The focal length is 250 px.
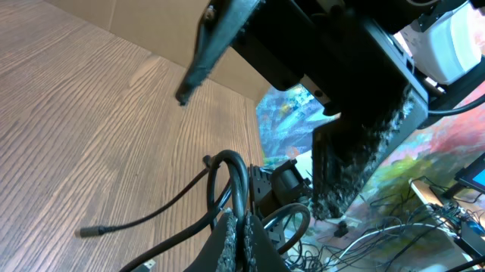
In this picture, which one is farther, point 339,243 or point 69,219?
point 339,243

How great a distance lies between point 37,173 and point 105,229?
0.471ft

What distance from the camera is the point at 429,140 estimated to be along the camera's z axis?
4.033 feet

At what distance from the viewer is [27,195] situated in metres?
0.37

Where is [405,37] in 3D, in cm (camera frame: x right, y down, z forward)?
(19.5, -11.9, 29.4)

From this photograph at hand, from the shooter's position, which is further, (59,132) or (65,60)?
(65,60)

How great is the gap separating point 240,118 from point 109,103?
408 mm

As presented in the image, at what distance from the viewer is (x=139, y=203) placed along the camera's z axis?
44.7cm

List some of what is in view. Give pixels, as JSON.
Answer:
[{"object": "cable plug", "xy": [95, 229]}]

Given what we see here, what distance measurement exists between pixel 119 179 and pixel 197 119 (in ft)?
1.01

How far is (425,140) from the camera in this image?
1.23 m

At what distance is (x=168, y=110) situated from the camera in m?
0.68

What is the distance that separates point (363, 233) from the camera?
170.2 centimetres

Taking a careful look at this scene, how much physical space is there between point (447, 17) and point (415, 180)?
1.42 m

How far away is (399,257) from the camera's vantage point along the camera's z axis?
134.6cm

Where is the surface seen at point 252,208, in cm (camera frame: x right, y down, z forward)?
(2.0, 16.6, 56.3)

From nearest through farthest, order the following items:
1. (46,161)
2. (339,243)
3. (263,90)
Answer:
(46,161)
(263,90)
(339,243)

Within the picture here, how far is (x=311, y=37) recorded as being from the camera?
5.48 inches
